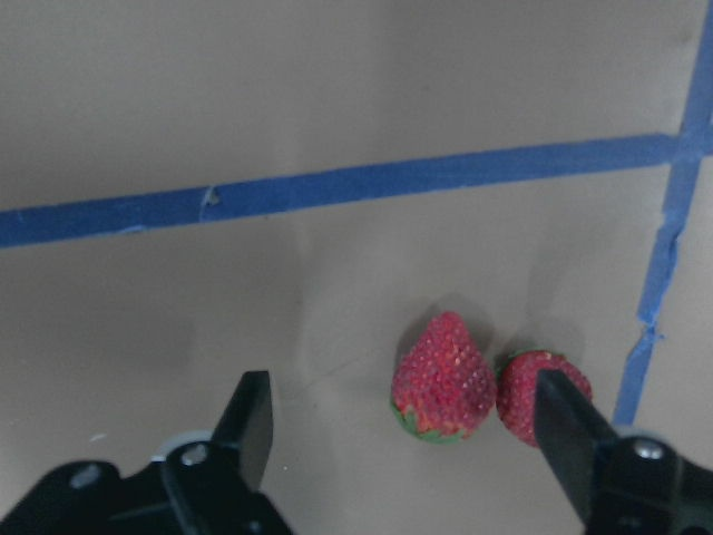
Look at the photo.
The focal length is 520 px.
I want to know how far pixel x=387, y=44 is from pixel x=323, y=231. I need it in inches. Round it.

2 in

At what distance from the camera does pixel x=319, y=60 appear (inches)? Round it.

5 in

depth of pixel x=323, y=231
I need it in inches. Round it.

6 in

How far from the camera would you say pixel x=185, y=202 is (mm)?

134 mm

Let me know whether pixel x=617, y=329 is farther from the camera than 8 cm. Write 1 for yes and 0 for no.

1

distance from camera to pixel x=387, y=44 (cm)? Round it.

13 cm

